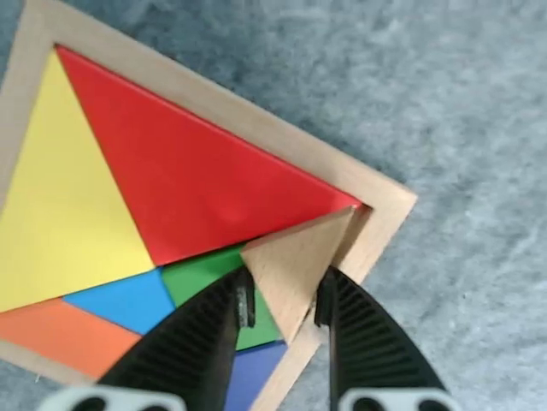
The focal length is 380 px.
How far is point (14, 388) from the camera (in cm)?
15.2
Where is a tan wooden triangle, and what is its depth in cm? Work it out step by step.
Position in the image: (287, 261)
Endpoints: (251, 241), (322, 276)
Span in the image = √((322 - 251)² + (276 - 241)²) = 79 px
Physical span ≈ 2.3 cm
Distance = focal length · physical span / span in the image = 380 · 2.3 / 79 = 11.1 cm
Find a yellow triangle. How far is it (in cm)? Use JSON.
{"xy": [71, 239], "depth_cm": 12.1}
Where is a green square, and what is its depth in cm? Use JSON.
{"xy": [185, 277], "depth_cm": 12.4}
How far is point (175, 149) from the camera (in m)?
0.112
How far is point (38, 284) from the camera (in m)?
0.126
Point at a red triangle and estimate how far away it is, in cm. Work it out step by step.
Position in the image: (202, 192)
Endpoints: (146, 244), (209, 123)
Span in the image = √((209 - 146)² + (244 - 123)²) = 136 px
Physical span ≈ 4.3 cm
Distance = focal length · physical span / span in the image = 380 · 4.3 / 136 = 12.0 cm
